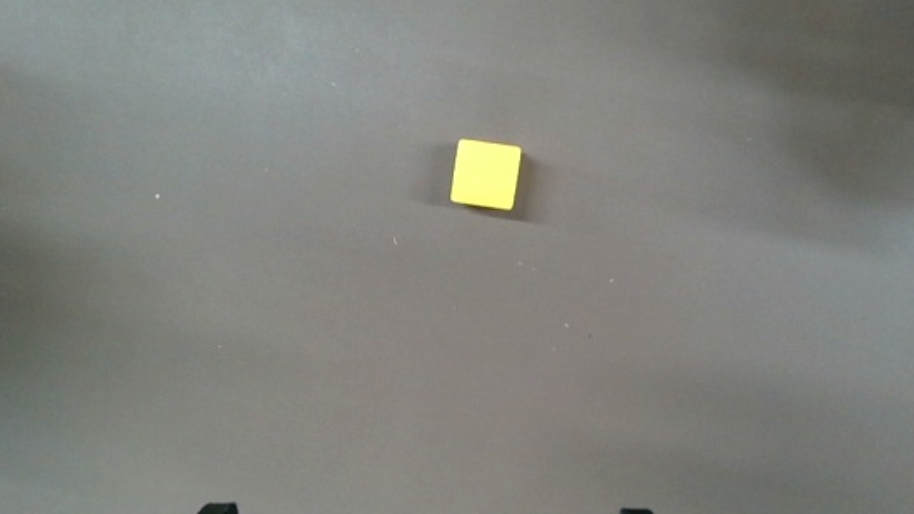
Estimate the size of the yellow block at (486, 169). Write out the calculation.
Real span ≈ 5.0 cm
Edges: (481, 205), (490, 142)
Span in pixels = sqrt((490 - 481)^2 + (205 - 142)^2) = 64 px
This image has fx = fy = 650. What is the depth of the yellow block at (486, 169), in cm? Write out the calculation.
Depth = focal length * real span / span in pixels = 650 * 5.0 / 64 = 50.8 cm
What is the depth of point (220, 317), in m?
0.591
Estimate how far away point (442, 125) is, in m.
0.546
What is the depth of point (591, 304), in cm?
56.0
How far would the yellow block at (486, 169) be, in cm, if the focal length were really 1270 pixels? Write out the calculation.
Depth = focal length * real span / span in pixels = 1270 * 5.0 / 64 = 99.2 cm
